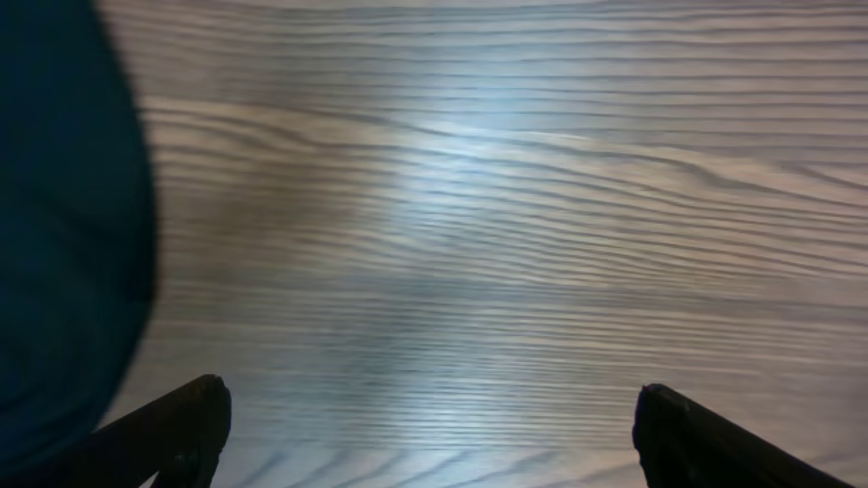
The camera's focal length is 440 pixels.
[request] How far must the fingertips go to be at the garment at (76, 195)? Answer in centimeters. Round it. Number only.
[reply] 18
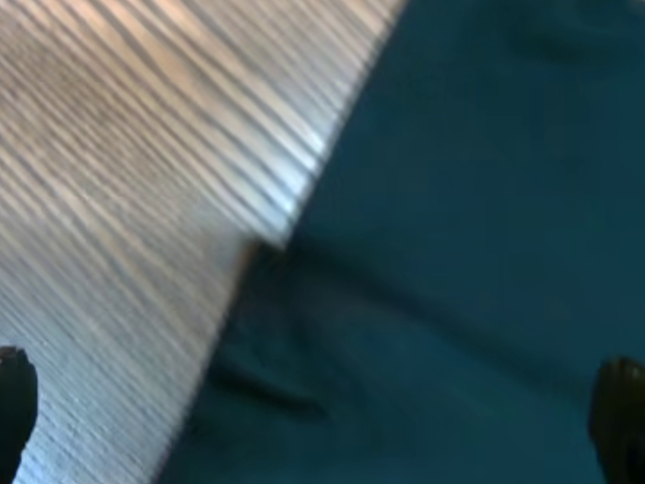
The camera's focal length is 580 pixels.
[request] How far must the fingertips go to be at the garment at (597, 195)? Answer in centimeters. Round it. Number only.
[reply] 17
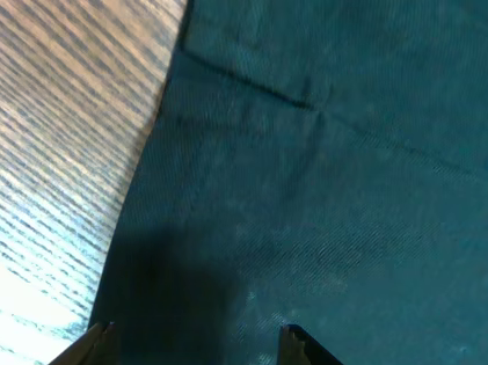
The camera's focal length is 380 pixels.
[request] How far must the fingertips go to be at the garment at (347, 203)? Answer in centimeters. Round it. Number only.
[reply] 7
